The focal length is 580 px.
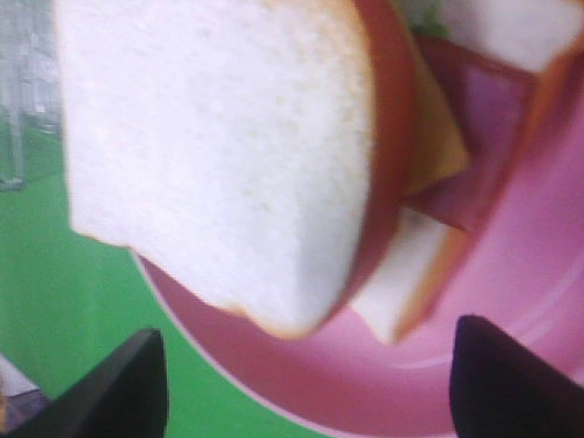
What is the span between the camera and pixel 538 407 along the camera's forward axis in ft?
0.28

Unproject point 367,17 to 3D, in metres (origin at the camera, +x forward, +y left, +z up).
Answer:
(0.123, -0.016, 0.043)

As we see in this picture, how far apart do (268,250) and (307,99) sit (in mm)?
44

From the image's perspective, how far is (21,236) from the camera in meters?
0.40

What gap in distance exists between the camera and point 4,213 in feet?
1.36

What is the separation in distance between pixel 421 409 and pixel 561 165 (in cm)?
8.6

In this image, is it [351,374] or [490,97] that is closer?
[490,97]

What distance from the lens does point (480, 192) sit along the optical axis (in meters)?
0.14

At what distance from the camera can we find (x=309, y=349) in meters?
0.22

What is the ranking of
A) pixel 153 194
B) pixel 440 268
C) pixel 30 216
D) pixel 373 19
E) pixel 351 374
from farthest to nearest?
1. pixel 30 216
2. pixel 351 374
3. pixel 153 194
4. pixel 440 268
5. pixel 373 19

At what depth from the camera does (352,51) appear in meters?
0.12

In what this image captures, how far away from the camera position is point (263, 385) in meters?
0.22

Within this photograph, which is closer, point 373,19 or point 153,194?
point 373,19

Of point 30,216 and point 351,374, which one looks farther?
point 30,216

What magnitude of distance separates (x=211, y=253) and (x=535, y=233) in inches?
3.66

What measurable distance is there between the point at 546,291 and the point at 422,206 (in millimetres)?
42

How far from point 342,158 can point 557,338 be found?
0.07m

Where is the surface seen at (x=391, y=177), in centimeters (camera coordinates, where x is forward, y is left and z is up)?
(13.5, -2.3, 1.0)

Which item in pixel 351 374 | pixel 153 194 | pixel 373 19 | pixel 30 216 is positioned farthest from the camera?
pixel 30 216

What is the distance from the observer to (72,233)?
353 millimetres

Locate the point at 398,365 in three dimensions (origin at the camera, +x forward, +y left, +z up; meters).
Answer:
(0.199, -0.036, -0.050)

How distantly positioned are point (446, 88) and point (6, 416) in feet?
3.23

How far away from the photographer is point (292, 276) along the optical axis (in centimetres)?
15.4
